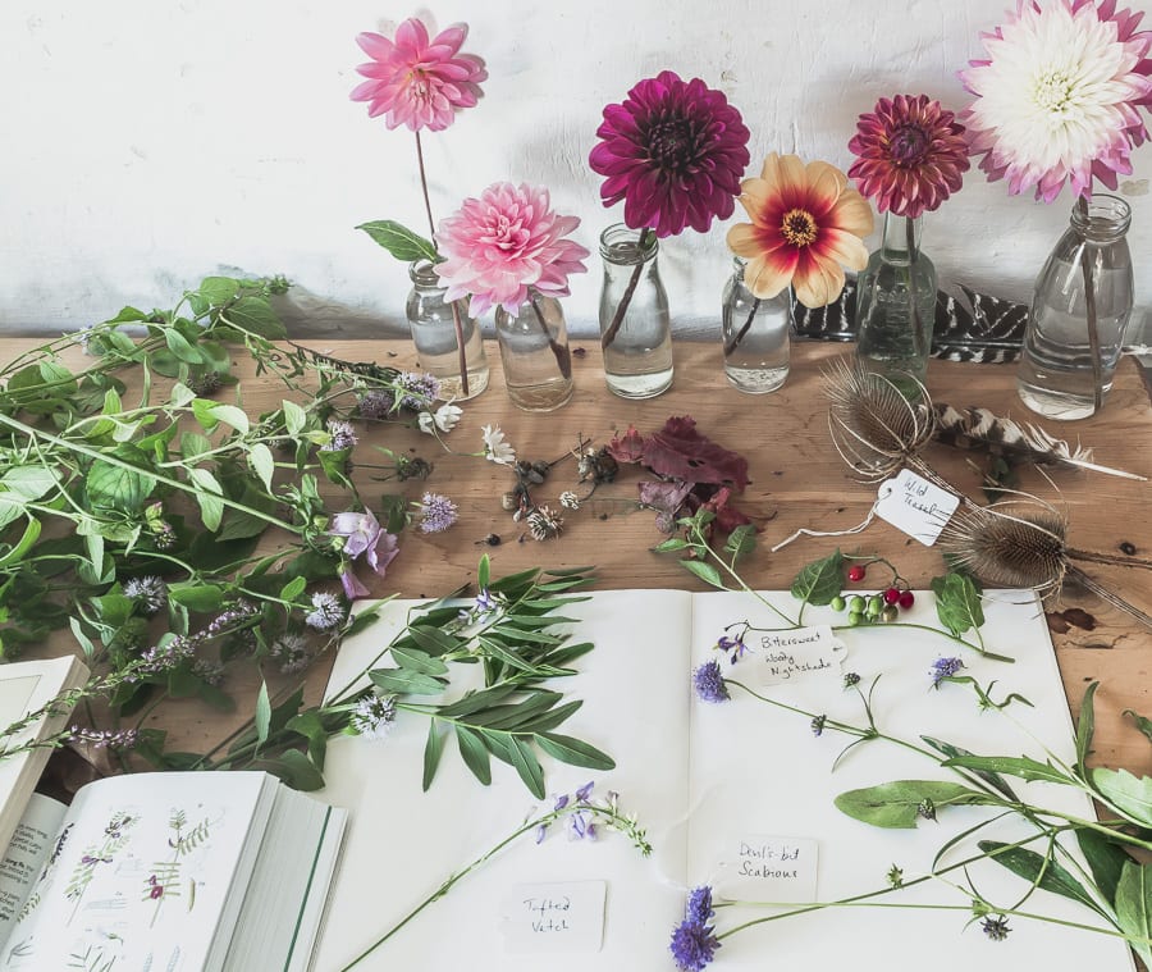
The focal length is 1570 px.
[request] Between the handwritten label tag @ 554,917 and the dahlia stem @ 433,238, what's closest to the camera?
[reply] the handwritten label tag
[request] Pick the larger object: the dahlia stem @ 433,238 or the handwritten label tag @ 554,917.
[reply] the dahlia stem
[request] How far is the clear glass bottle @ 1070,307 from me, looking through this camera?
[reply] ~0.94 meters
[request] Where along the depth axis is the barred feather @ 1013,439, counting from the camera?
[reply] ~0.95 meters
[request] Please estimate the real-world length of the clear glass bottle @ 1070,307, taking its longest visible dimension.
[reply] ~0.14 meters
